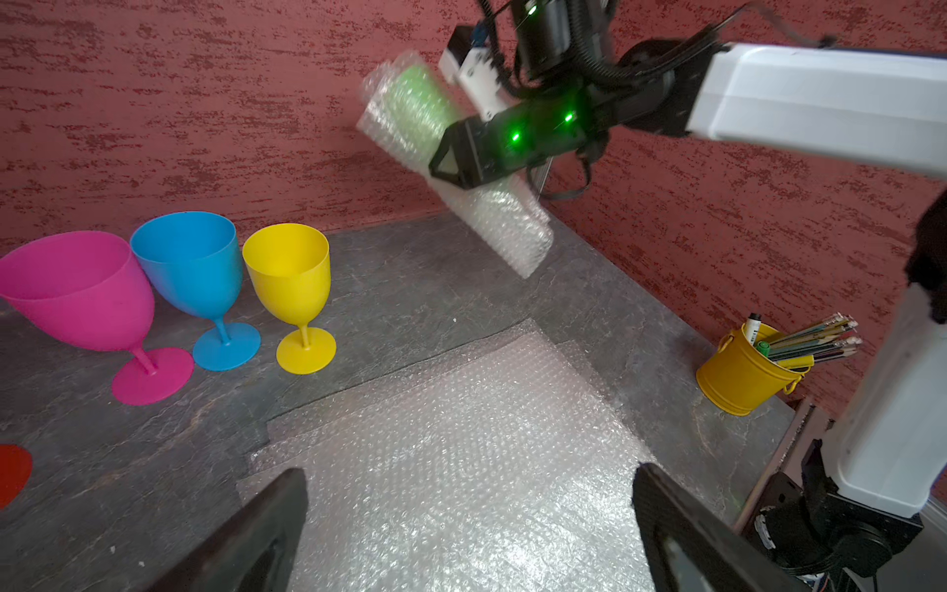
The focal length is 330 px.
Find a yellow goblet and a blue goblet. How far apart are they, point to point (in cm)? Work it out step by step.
Yellow goblet: at (287, 249), depth ~ 39.1 cm
Blue goblet: at (185, 249), depth ~ 36.8 cm
Gap across the image ~ 10.1 cm
Depth gap = 39.1 - 36.8 = 2.3 cm
Straight-line distance = sqrt(gap across the image**2 + depth gap**2) = sqrt(10.1**2 + 2.3**2) = 10.4 cm
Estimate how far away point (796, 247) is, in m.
0.565
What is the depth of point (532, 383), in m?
0.470
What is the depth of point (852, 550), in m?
0.322
